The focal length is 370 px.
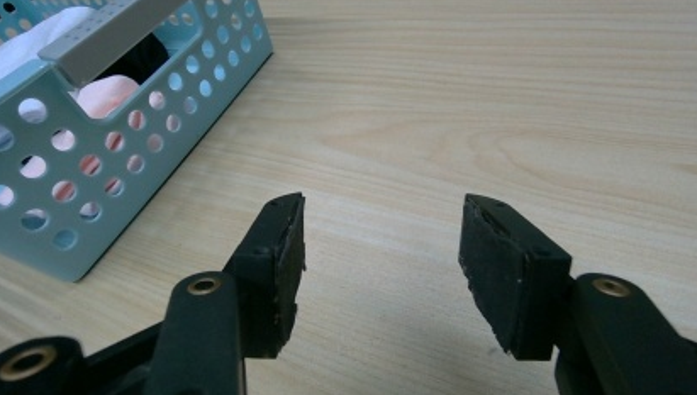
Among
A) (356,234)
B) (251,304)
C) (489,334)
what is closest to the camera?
(251,304)

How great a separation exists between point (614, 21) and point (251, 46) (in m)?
0.222

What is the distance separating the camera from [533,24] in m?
0.228

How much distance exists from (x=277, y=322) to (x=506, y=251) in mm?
48

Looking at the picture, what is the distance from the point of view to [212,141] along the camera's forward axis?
0.217 m

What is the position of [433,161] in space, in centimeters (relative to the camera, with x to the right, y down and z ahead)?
(4.0, -1.7, 17.6)

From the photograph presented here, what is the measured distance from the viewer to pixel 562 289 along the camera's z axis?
68 mm

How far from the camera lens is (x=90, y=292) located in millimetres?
168

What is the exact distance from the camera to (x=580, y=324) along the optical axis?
0.061m

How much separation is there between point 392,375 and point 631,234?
0.337 feet

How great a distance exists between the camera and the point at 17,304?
17.2 centimetres

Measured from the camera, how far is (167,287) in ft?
0.530

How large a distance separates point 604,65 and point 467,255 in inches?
6.58

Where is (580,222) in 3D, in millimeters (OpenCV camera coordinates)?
(91, 10, 143)

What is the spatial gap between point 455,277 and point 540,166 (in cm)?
6.7

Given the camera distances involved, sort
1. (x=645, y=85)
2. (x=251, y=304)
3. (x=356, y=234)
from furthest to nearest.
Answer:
(x=645, y=85), (x=356, y=234), (x=251, y=304)

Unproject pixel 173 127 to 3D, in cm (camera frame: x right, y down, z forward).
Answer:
(-9.5, -3.8, 20.0)

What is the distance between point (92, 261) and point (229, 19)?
0.495 ft

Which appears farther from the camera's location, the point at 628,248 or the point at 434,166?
the point at 434,166

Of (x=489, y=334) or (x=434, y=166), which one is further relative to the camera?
(x=434, y=166)

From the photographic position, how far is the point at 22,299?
0.173 metres

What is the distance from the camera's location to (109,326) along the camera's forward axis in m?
0.155
